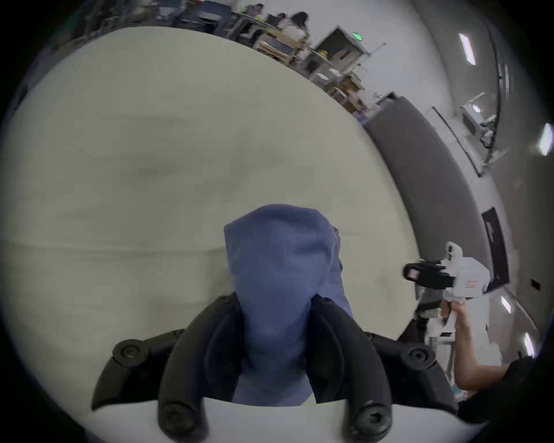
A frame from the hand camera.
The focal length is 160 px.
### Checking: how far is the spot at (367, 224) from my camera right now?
16.2 in

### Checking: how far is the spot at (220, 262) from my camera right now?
6.7 in

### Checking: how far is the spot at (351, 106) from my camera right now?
159.3 in

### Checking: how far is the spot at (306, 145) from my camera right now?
14.7 in

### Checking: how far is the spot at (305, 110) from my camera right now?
19.1 in

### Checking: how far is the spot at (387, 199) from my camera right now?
25.7 in

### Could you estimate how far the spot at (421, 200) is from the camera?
31.5 in

